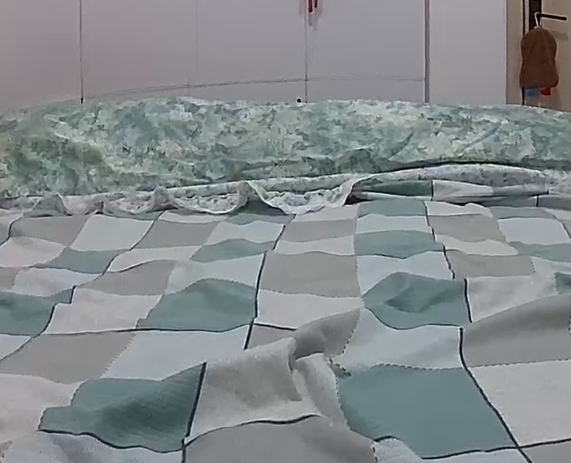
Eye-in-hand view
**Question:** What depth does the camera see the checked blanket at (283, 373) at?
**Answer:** About 0.359 meters

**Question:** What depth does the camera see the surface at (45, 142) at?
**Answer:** About 1.165 meters

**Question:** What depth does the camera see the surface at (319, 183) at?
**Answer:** About 1.013 meters

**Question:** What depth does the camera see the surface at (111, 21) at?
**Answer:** About 2.188 meters

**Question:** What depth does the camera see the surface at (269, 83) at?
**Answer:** About 2.200 meters

